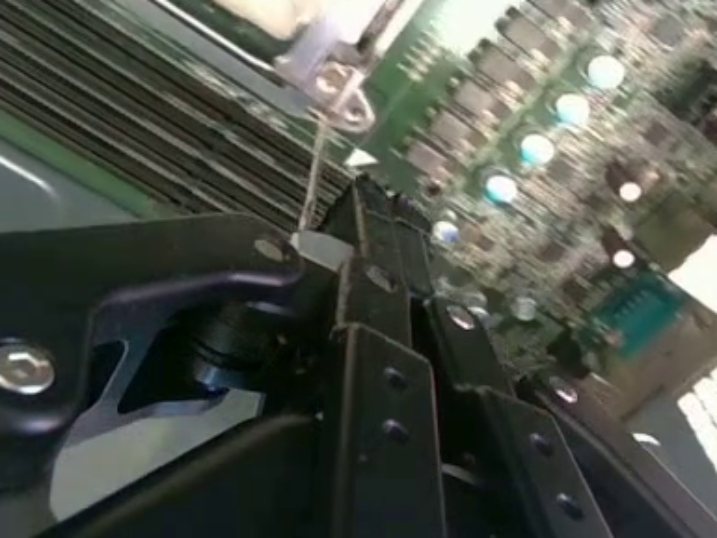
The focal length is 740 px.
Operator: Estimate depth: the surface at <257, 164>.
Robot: 21.1 cm
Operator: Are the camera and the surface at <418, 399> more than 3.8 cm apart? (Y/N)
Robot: Y
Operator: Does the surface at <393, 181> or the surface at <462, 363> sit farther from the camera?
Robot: the surface at <393, 181>
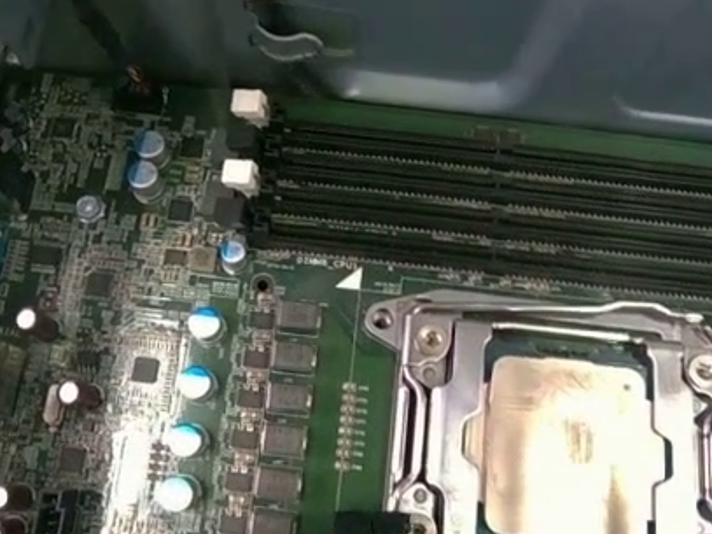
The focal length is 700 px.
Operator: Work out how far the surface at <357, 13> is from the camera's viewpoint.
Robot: 16.9 cm
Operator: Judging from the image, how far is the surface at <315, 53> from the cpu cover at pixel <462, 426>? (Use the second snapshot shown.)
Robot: 10.3 cm
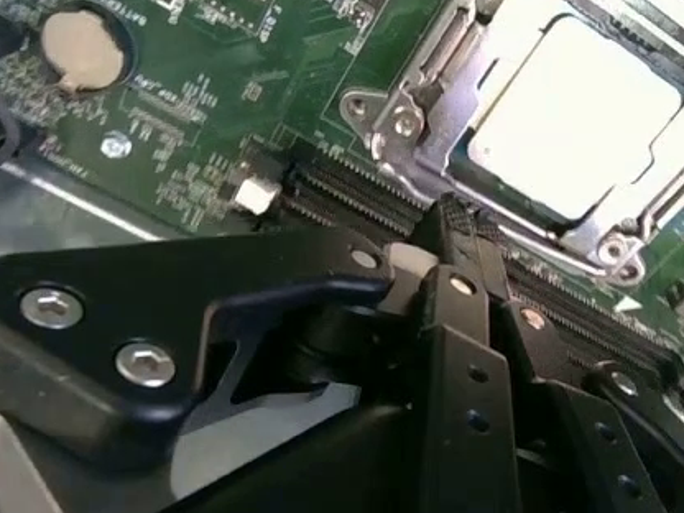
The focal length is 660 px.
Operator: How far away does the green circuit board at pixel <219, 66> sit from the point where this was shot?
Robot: 17.4 cm
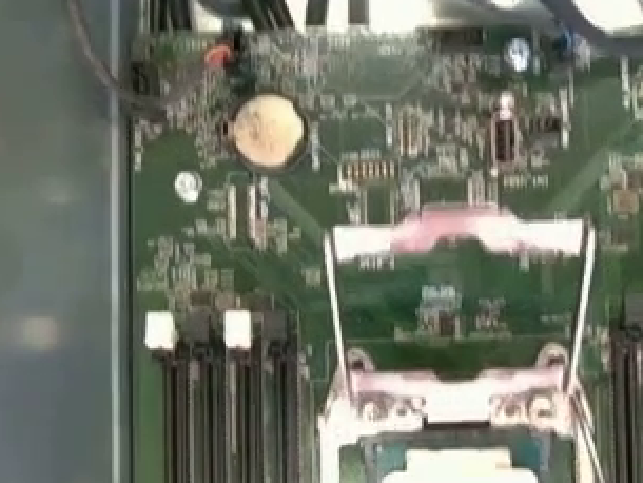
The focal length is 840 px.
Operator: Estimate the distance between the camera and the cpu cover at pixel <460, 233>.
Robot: 23.1 cm
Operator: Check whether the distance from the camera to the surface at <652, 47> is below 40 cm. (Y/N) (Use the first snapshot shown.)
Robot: Y
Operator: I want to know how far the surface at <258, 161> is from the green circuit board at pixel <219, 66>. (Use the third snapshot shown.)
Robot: 2.8 cm
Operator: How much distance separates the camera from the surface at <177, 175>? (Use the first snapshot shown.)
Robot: 21.2 cm
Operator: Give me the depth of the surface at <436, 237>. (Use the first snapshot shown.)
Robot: 21.8 cm
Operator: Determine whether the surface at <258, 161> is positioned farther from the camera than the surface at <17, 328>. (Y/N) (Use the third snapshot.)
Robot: Y
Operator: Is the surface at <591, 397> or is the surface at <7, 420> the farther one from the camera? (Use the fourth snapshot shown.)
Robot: the surface at <591, 397>
